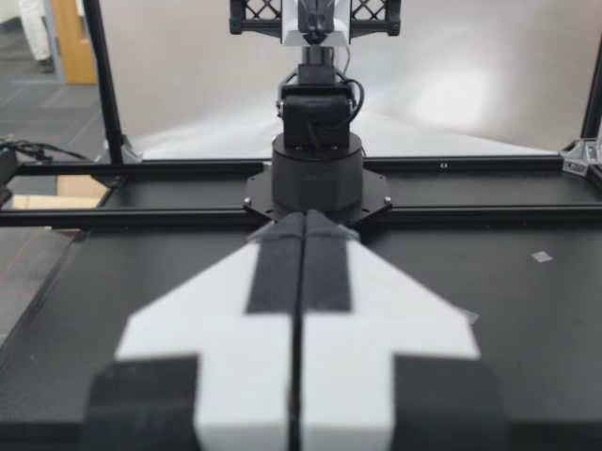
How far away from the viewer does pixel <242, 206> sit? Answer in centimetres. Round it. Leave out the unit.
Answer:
85
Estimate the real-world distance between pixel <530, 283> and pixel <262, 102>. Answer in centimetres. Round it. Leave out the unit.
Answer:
55
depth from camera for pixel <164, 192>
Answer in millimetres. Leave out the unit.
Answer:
944
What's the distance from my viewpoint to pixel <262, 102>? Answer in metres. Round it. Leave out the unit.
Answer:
1.04
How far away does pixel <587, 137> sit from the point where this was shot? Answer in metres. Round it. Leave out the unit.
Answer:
1.02
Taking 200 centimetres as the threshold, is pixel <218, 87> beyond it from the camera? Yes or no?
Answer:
No
